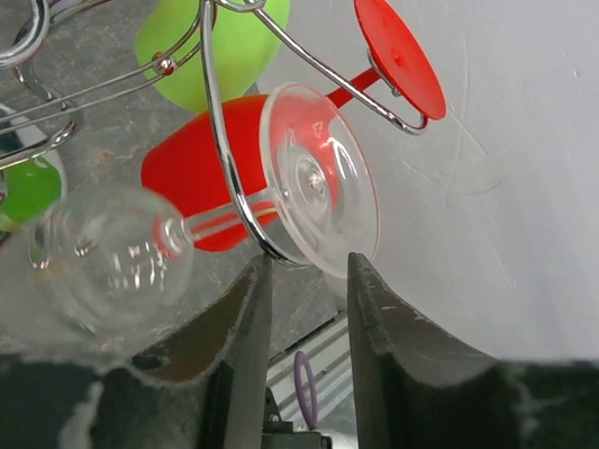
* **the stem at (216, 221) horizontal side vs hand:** left
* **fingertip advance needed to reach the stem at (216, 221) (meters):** 0.09
